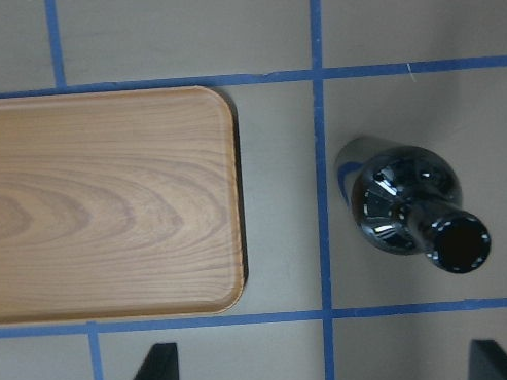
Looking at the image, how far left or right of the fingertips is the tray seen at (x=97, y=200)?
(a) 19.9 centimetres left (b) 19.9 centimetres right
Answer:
a
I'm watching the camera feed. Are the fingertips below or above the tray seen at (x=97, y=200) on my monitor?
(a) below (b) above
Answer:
a
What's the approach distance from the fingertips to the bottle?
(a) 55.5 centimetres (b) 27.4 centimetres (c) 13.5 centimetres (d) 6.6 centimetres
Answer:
c
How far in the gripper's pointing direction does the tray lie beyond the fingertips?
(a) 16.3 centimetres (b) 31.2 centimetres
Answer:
b
